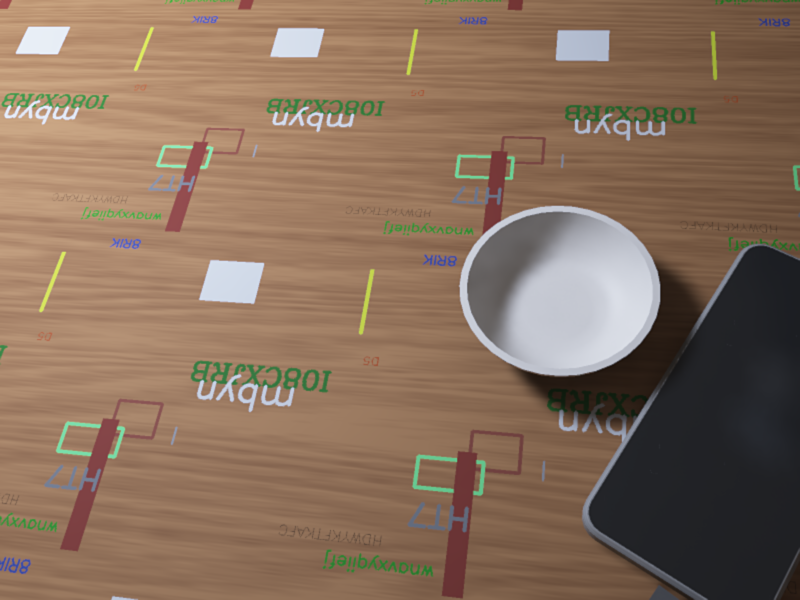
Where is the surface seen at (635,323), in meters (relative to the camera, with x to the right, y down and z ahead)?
(0.097, 0.010, 0.352)

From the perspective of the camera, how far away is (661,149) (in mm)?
412

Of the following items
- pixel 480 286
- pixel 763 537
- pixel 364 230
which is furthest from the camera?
pixel 364 230

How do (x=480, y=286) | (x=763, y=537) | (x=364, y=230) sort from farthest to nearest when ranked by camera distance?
(x=364, y=230)
(x=480, y=286)
(x=763, y=537)

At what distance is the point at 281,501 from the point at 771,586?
185 mm

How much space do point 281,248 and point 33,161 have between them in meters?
0.156

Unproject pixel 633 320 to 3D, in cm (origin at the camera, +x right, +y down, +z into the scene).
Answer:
(9.7, 0.8, 35.5)

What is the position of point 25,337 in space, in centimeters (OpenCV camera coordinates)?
(-17.6, 1.8, 40.2)

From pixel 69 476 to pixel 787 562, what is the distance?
285 millimetres

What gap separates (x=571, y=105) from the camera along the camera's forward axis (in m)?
0.433

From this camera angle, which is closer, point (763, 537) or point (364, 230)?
point (763, 537)

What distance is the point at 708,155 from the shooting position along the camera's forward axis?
16.02 inches

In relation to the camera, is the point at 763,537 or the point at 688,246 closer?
the point at 763,537

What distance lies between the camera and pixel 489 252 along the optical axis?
0.374m

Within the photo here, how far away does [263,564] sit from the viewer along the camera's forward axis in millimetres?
335

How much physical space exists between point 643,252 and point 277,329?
0.536ft

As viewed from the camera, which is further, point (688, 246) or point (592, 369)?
point (688, 246)

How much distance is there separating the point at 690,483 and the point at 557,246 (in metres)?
0.117

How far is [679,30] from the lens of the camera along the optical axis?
449 mm

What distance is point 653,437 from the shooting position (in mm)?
333

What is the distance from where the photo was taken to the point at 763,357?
34.4 centimetres

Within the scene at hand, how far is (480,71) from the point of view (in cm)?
45.2

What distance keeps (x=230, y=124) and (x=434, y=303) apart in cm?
15.8
